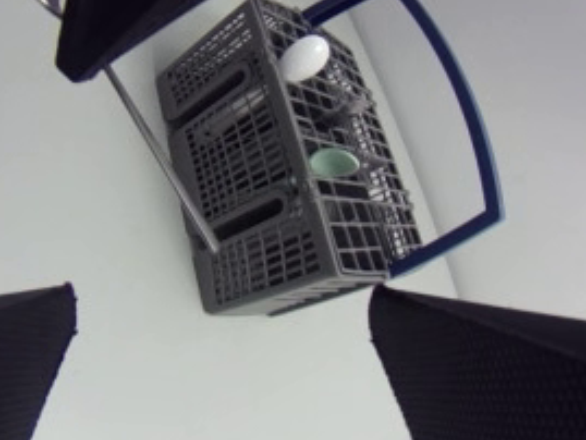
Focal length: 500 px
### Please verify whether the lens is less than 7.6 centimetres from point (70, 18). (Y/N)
N

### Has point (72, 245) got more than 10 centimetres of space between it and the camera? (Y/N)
Y

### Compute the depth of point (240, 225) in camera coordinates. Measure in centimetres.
34.7 centimetres

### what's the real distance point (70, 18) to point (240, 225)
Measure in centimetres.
23.2 centimetres

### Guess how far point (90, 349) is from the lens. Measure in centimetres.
27.4 centimetres

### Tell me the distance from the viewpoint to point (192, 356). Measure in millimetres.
335 millimetres

